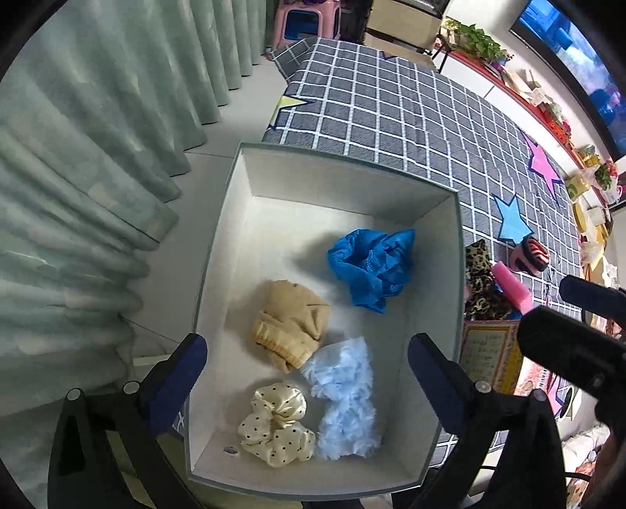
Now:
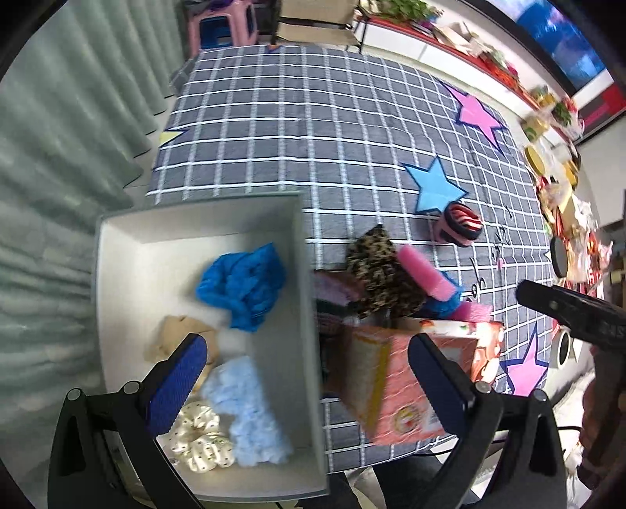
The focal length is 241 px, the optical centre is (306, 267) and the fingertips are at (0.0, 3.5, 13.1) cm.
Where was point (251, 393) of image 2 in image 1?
[362, 377]
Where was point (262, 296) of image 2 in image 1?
[396, 279]
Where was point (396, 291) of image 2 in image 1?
[488, 300]
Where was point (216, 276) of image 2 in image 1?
[350, 248]
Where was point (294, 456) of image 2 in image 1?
[378, 451]
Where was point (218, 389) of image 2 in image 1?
[327, 369]
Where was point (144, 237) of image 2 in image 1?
[261, 188]
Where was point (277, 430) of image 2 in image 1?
[373, 421]
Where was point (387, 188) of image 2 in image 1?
[481, 212]
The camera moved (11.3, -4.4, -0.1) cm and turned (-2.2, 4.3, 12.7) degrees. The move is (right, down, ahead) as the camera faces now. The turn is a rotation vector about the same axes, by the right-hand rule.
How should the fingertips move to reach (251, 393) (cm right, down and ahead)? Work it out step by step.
In image 1: (362, 377)
Lens distortion: too large to triangulate
Depth by eye ≈ 21.7 cm
Right of the camera ≈ -5.7 cm
Down from the camera ≈ 12.9 cm
From the fingertips = (right, down, depth) - fingertips = (-5.7, 12.9, 21.7) - (0.0, 3.5, 13.1) = (-5.7, 9.4, 8.6) cm
Would closing now pinch that exact spot? no
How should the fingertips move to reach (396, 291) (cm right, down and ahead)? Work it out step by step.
In image 1: (488, 300)
Lens distortion: too large to triangulate
Depth by eye ≈ 25.6 cm
Right of the camera ≈ 10.0 cm
Down from the camera ≈ 2.7 cm
From the fingertips = (right, down, depth) - fingertips = (10.0, 2.7, 25.6) - (0.0, 3.5, 13.1) = (10.0, -0.8, 12.5) cm
Would closing now pinch that exact spot? no
